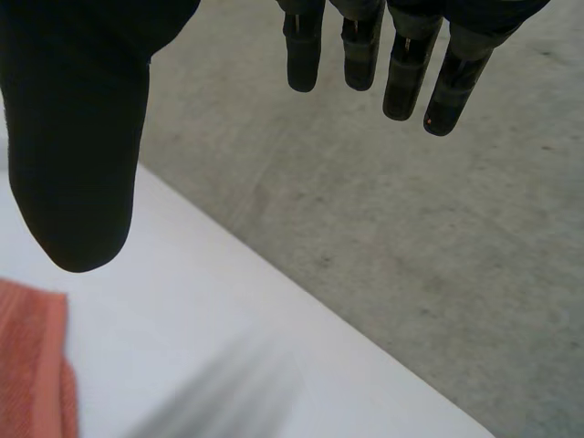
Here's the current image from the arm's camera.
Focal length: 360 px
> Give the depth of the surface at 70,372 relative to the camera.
0.299 m
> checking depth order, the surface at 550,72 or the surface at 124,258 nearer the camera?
the surface at 124,258
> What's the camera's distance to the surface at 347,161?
0.674 m
